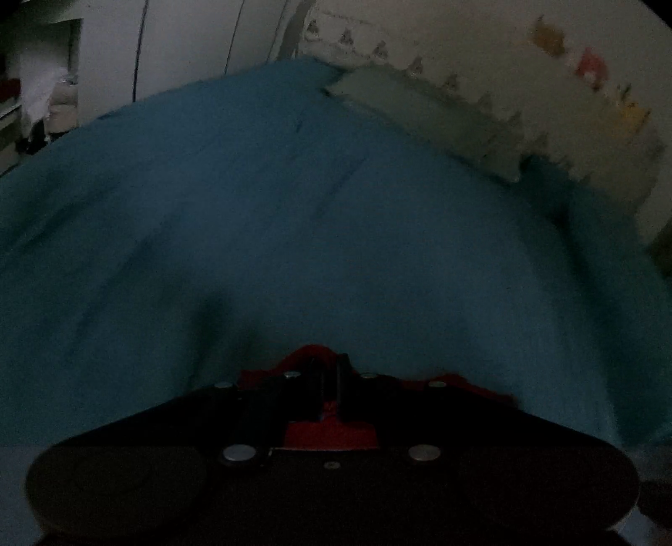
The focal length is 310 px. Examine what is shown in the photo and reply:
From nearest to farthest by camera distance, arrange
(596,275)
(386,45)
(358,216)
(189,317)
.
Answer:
(189,317), (358,216), (596,275), (386,45)

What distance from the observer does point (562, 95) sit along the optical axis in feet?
3.023

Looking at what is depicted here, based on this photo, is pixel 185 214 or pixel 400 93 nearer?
pixel 185 214

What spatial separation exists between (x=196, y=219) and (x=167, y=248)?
6.0 centimetres

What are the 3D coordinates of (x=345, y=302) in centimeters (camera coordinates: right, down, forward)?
(0.6, 0.8, 35.2)

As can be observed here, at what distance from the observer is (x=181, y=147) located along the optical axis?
43.2cm

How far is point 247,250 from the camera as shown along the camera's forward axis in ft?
1.141

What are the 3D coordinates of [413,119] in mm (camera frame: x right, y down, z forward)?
(239, -570, 889)

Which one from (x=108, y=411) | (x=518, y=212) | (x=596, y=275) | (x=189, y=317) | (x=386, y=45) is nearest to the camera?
(x=108, y=411)

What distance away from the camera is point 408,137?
845mm

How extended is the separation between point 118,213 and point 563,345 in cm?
73.3

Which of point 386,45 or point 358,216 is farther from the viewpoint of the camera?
point 386,45

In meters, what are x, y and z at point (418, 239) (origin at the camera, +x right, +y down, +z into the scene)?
(0.126, -0.089, 0.489)

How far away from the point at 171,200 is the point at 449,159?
80.5 centimetres

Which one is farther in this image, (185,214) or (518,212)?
(518,212)

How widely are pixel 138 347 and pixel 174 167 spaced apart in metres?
0.295

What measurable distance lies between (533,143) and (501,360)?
1278mm

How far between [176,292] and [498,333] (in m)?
0.421

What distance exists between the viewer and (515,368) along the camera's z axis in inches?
15.20

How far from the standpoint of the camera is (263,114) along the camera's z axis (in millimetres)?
606

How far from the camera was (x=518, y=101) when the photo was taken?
1.037 meters

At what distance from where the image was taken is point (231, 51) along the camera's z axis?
2.983ft

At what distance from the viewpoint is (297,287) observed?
341 millimetres
